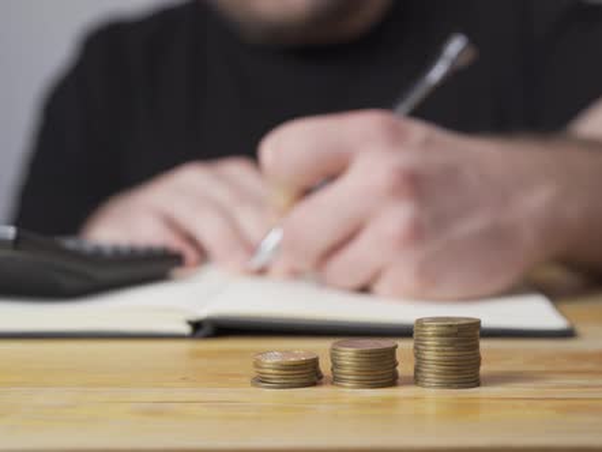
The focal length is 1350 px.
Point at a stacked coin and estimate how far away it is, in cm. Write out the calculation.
Position in the image: (447, 353)
Edge pixels: (443, 317), (451, 388)
Size in the image = sqrt((451 - 443)**2 + (388 - 317)**2) = 71 px
Actual size ~ 2.0 cm
Depth = focal length * actual size / size in the image = 1350 * 2.0 / 71 = 38.0 cm
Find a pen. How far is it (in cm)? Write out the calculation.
Position in the image: (403, 106)
Edge pixels: (248, 267), (469, 41)
Size in the image = sqrt((469 - 248)**2 + (267 - 41)**2) = 316 px
Actual size ~ 13.0 cm
Depth = focal length * actual size / size in the image = 1350 * 13.0 / 316 = 55.5 cm
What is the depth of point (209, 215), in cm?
60.4
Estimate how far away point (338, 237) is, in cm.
51.9
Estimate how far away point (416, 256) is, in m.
0.510
